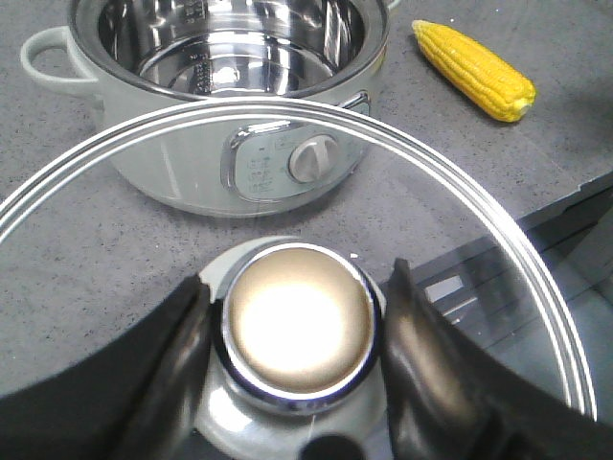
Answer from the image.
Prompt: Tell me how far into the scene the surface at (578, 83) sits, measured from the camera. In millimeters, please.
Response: 563 mm

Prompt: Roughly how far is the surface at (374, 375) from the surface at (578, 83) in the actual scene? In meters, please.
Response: 0.572 m

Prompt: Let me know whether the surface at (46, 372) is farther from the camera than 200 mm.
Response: yes

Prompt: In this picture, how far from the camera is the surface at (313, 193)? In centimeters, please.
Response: 37.0 cm

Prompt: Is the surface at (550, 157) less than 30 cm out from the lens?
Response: no

